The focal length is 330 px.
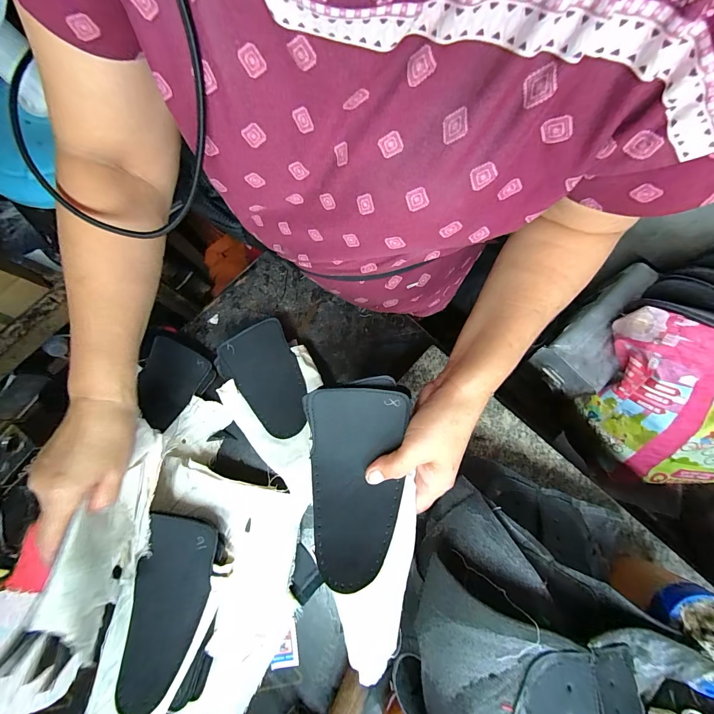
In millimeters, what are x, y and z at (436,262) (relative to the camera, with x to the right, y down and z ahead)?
(86, -102, 355)

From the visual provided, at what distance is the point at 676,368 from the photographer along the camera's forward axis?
17.97 inches

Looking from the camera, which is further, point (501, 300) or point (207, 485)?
point (207, 485)

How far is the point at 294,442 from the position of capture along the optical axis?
0.374 meters

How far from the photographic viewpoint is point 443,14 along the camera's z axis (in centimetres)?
13.5

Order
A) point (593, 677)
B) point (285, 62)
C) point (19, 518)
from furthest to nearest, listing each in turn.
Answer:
1. point (19, 518)
2. point (593, 677)
3. point (285, 62)

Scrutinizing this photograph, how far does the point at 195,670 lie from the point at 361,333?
40.5 cm

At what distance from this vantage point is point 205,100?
197mm

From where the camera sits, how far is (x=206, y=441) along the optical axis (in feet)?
1.355

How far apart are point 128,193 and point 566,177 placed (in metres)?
0.331

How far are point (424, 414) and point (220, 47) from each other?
0.261 m

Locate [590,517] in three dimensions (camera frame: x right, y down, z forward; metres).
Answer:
(0.239, 0.164, 0.338)

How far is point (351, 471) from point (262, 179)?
248 mm

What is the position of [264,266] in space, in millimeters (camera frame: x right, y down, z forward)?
(-128, -125, 455)

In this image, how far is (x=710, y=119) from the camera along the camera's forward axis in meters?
0.148

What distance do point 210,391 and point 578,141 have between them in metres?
0.424

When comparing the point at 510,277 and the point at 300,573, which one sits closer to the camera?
the point at 510,277

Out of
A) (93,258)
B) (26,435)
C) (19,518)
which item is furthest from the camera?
(26,435)

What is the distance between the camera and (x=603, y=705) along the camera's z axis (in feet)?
0.762

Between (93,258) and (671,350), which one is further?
(671,350)

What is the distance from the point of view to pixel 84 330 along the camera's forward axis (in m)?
0.292

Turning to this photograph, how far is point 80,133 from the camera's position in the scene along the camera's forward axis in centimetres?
24.8

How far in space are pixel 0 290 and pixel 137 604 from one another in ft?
2.292
